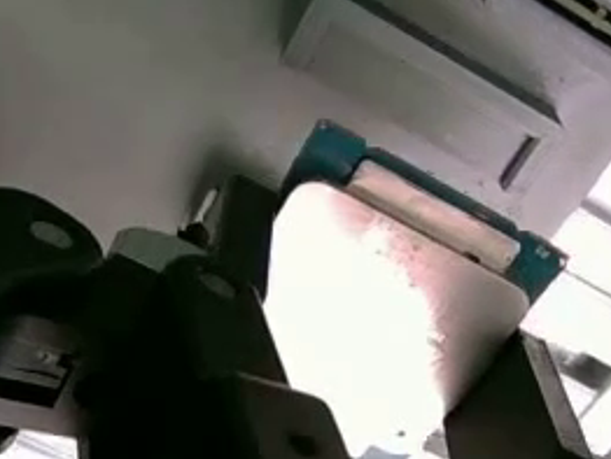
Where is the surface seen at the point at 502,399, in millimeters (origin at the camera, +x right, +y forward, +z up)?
(32, 146, -27)

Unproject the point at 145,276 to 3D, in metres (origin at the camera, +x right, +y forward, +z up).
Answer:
(-0.020, 0.117, -0.006)

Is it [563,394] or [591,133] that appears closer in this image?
[563,394]

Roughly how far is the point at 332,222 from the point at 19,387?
5.4 cm

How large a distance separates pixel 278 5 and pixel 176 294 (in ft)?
0.33

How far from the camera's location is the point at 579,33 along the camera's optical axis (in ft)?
0.56

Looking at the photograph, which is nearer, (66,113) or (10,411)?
(10,411)

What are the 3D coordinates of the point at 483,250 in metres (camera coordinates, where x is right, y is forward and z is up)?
(0.028, 0.145, -0.004)

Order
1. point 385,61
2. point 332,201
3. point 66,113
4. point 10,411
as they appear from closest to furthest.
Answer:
point 10,411
point 332,201
point 385,61
point 66,113

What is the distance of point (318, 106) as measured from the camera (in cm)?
20.3

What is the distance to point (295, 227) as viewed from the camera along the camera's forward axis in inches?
5.54

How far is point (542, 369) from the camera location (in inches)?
5.69

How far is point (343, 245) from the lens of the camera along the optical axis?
0.14 meters

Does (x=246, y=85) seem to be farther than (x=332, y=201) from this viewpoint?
Yes

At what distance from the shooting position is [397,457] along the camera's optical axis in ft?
0.53

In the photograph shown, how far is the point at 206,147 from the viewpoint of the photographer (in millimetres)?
209

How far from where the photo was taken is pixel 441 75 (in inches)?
7.37

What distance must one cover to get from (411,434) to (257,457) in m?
0.08

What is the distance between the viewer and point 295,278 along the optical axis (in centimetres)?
14.4

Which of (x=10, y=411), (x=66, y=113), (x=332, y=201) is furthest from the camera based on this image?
(x=66, y=113)

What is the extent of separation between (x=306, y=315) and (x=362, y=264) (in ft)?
0.04

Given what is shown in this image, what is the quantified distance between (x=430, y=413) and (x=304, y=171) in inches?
1.93
